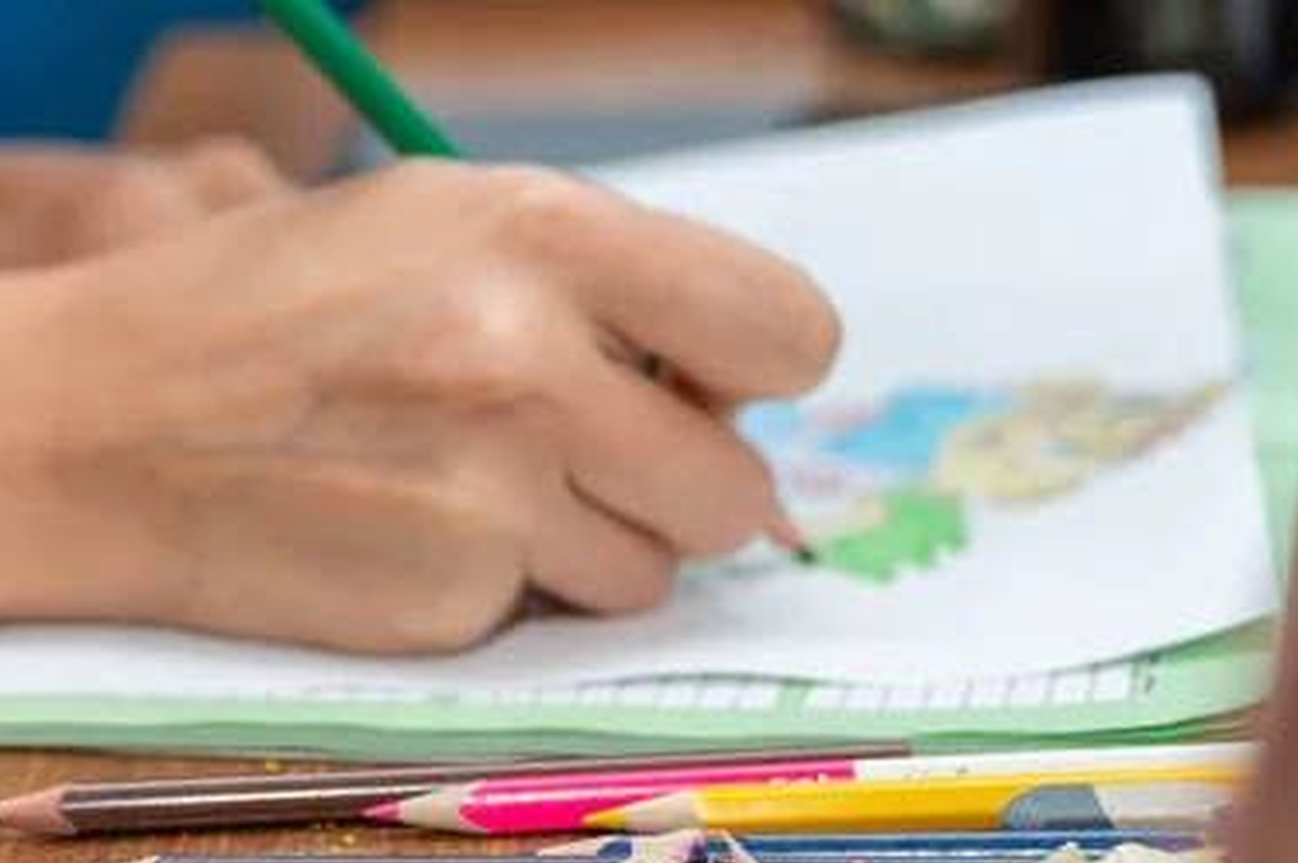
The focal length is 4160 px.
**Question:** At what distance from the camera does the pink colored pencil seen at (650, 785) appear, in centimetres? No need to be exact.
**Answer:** roughly 55cm

